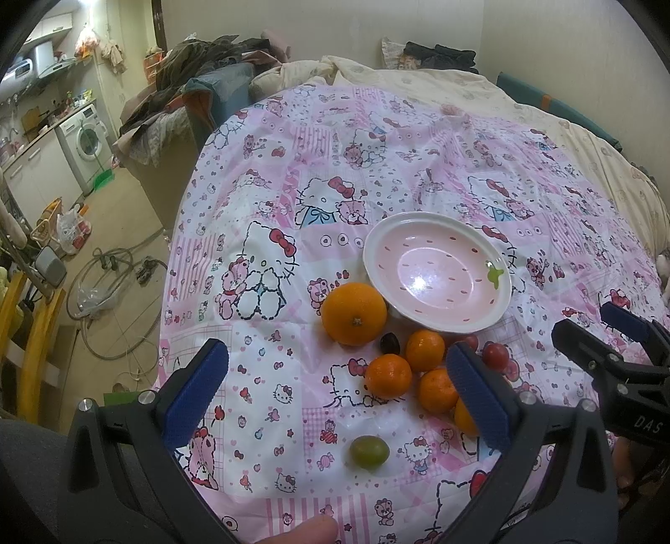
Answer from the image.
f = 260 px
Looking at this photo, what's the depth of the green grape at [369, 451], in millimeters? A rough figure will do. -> about 167 mm
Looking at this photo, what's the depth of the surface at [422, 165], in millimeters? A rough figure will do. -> about 455 mm
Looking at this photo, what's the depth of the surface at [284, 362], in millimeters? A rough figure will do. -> about 233 mm
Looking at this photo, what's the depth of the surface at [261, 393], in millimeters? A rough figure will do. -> about 204 mm
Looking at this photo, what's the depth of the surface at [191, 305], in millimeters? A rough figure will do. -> about 285 mm
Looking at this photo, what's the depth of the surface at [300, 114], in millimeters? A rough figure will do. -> about 554 mm
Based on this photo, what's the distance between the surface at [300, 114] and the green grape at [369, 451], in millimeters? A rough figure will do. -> about 665 mm
